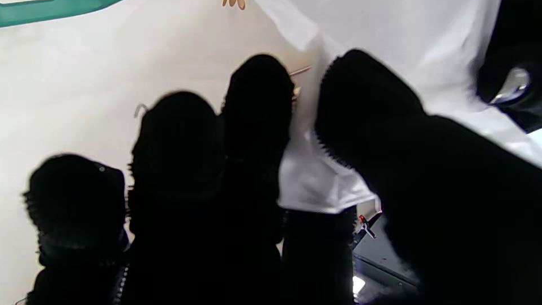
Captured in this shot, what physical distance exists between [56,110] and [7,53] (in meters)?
0.120

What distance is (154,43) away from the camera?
25.44 inches

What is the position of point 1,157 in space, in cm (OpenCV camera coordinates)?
(-48.8, 0.9, 50.4)

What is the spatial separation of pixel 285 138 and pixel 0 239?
0.691 metres

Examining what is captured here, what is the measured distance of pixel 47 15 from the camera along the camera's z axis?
397 millimetres

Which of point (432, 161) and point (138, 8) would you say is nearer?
point (432, 161)

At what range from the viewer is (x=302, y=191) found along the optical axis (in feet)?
0.352

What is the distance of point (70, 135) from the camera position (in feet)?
1.882

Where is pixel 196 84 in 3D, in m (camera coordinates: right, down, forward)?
(-0.179, -0.162, 0.727)

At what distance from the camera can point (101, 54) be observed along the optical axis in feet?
1.912

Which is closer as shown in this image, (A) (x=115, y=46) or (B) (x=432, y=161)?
(B) (x=432, y=161)

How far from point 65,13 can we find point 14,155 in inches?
11.45

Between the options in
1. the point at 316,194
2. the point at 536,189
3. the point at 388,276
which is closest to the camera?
the point at 536,189

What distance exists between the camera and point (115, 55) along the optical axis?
600 millimetres

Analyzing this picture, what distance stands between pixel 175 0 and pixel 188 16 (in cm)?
4.1

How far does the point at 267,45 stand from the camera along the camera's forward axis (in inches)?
32.75

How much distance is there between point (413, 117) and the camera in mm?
78

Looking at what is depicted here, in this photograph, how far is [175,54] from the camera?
68.0cm

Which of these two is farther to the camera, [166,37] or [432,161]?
[166,37]

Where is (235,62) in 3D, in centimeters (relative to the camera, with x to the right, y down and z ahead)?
(-9.2, -22.6, 77.9)

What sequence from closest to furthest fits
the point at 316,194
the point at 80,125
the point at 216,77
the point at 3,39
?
the point at 316,194
the point at 3,39
the point at 80,125
the point at 216,77

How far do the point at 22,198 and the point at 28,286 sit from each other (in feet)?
0.630
